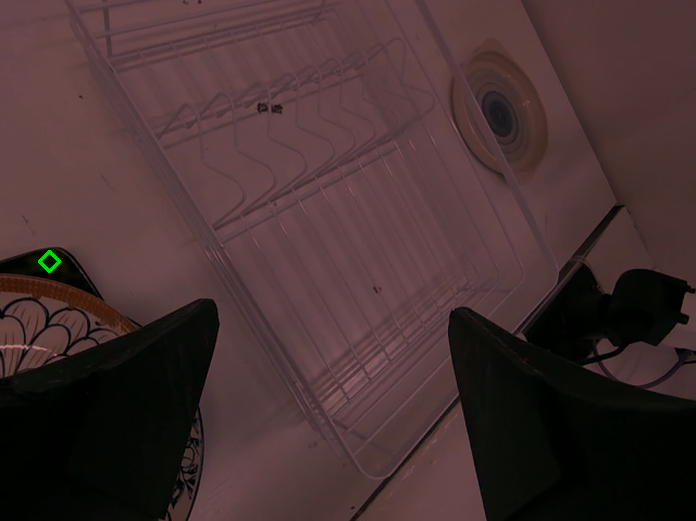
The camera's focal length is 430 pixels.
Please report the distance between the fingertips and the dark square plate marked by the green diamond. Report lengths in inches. 9.9
